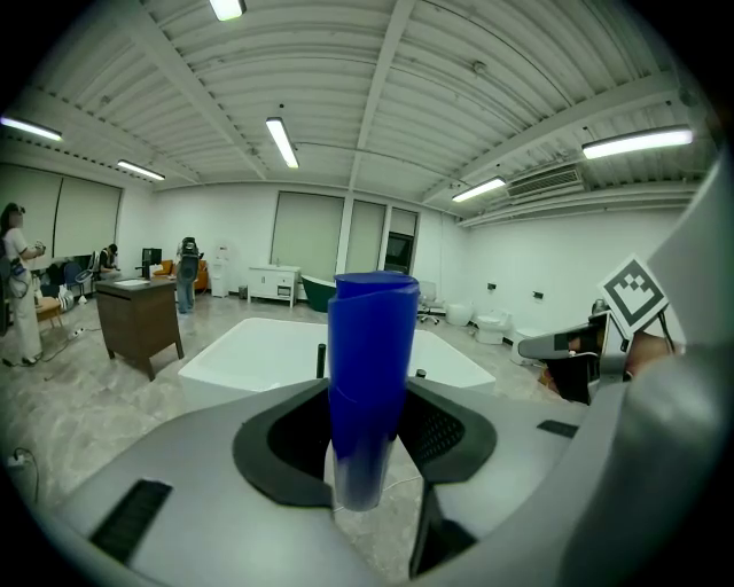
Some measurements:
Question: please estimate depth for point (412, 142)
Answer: around 187.3cm

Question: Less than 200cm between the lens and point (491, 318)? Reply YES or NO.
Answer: NO

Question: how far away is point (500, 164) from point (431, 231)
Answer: around 222.0cm

